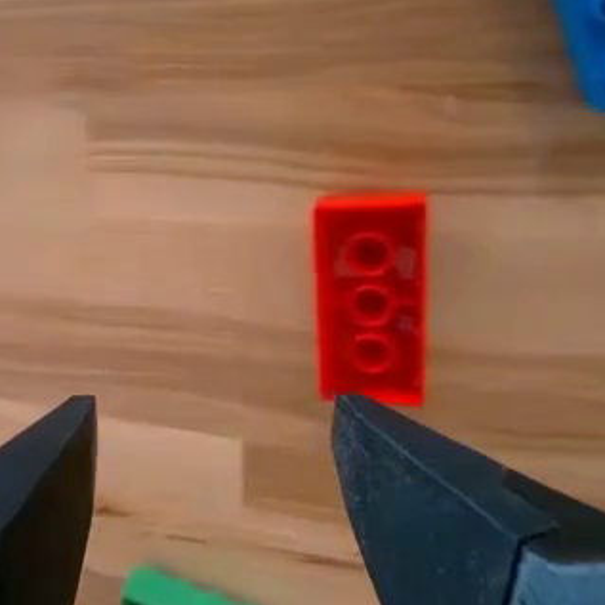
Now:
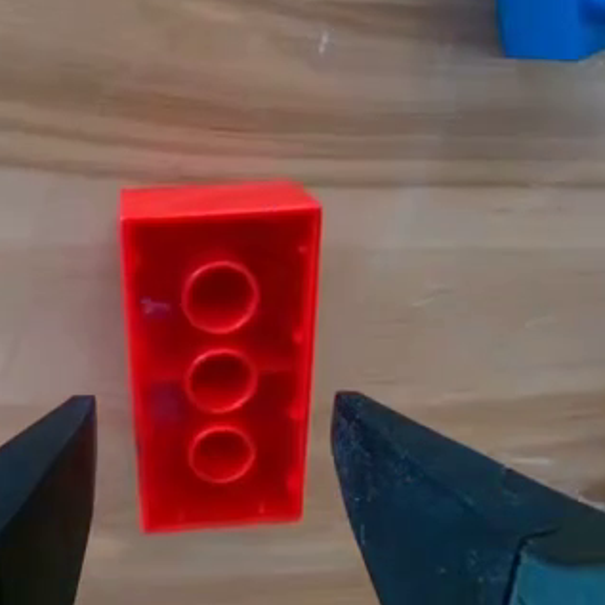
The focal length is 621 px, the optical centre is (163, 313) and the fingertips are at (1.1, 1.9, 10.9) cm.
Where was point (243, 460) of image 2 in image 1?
[385, 359]
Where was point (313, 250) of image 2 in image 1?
[425, 226]
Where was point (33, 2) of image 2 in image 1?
[291, 96]
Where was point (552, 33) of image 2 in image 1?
[596, 94]
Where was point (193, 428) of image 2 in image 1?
[353, 335]
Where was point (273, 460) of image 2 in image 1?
[404, 362]
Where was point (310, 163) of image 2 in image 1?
[450, 180]
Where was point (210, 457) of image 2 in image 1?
[364, 354]
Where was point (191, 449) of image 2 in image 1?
[351, 348]
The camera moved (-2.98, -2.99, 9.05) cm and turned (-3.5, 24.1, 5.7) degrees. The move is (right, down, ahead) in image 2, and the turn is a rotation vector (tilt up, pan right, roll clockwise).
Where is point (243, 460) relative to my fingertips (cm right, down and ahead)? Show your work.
Same point in image 1: (385, 359)
Lens distortion: small
Corrected for the turn = (385, 359) rotated by (3.5, -24.1, -5.7) degrees = (116, 311)
Shift in y = 311 - 460 = -149 px
Pixels from centre = 311 - 313 = -2 px
Depth = (focal length * move down - pixels from centre * move ahead) / shift = (621 * (-2.99) - (-2) * 9.05) / (-149) = (-1856.79 - (-18.1)) / (-149) = -1838.69 / (-149) = 12.3 cm
Right of the camera = (x - centre x) * depth / focal length = (243 - 163) * 12.3 / 621 = 1.6 cm
Down from the camera = (y - centre y) * depth / focal length = (460 - 313) * 12.3 / 621 = 2.9 cm
Offset = (right, down, depth) - fingertips = (1.6, 2.9, 12.3) - (1.1, 1.9, 10.9) = (0.5, 1.0, 1.4) cm
Between the fingers? maybe
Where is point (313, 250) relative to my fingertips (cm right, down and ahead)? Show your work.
Same point in image 1: (425, 226)
Lens distortion: small
Corrected for the turn = (425, 226) rotated by (3.5, -24.1, -5.7) degrees = (140, 183)
Shift in x = 140 - 313 = -173 px
Pixels from centre = 140 - 163 = -23 px
Depth = (focal length * move right - pixels from centre * move ahead) / shift = (621 * (-2.98) - (-23) * 9.05) / (-173) = (-1850.58 - (-208.15)) / (-173) = -1642.43 / (-173) = 9.5 cm
Right of the camera = (x - centre x) * depth / focal length = (313 - 163) * 9.5 / 621 = 2.3 cm
Down from the camera = (y - centre y) * depth / focal length = (250 - 313) * 9.5 / 621 = -1.0 cm
Offset = (right, down, depth) - fingertips = (2.3, -1.0, 9.5) - (1.1, 1.9, 10.9) = (1.2, -2.9, -1.4) cm
Between the fingers? no
